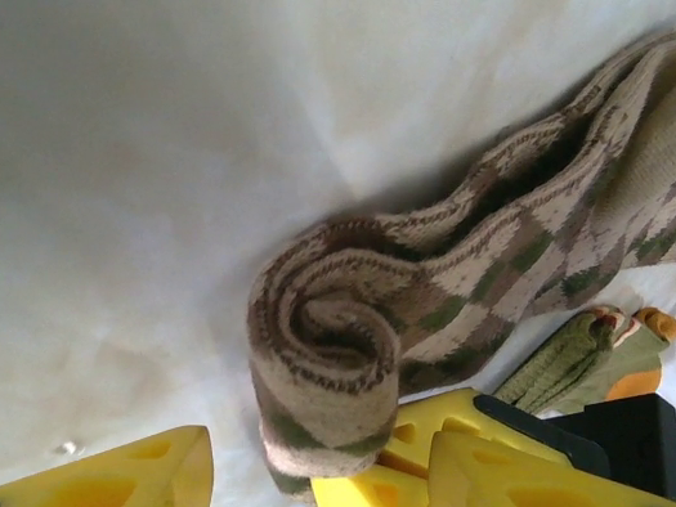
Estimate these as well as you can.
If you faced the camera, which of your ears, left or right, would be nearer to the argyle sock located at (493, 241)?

Left.

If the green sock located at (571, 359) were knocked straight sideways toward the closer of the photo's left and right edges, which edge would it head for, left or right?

Right.

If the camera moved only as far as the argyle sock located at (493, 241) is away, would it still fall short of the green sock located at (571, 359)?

Yes.

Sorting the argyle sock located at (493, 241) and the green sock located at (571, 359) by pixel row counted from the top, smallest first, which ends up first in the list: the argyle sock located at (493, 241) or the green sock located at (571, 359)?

The argyle sock.

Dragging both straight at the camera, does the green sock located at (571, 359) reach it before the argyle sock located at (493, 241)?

No.

